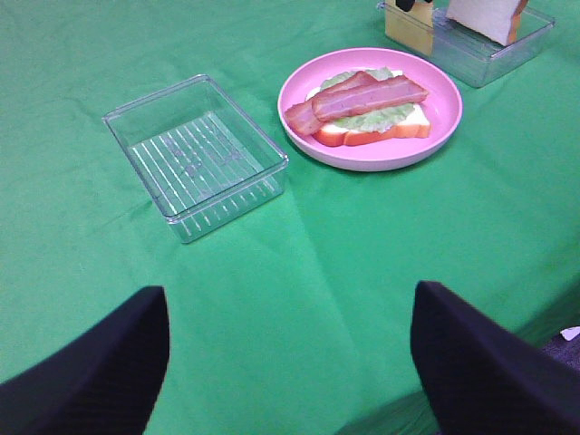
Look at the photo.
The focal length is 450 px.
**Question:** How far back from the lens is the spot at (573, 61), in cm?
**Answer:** 59.5 cm

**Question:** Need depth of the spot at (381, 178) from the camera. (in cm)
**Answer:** 48.2 cm

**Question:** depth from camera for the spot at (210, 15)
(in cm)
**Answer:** 74.2 cm

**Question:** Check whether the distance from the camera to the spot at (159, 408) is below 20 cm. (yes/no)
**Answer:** No

